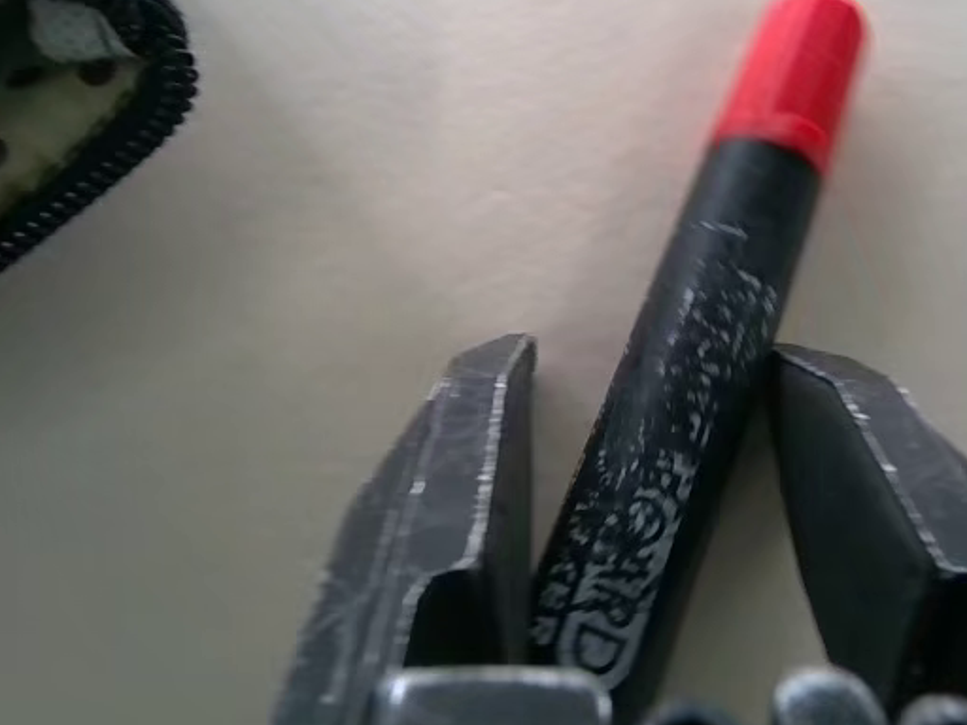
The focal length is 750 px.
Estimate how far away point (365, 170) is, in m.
0.11
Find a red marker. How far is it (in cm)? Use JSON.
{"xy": [633, 522], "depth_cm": 8.1}
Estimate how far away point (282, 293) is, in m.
0.10
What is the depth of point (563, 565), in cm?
8.0
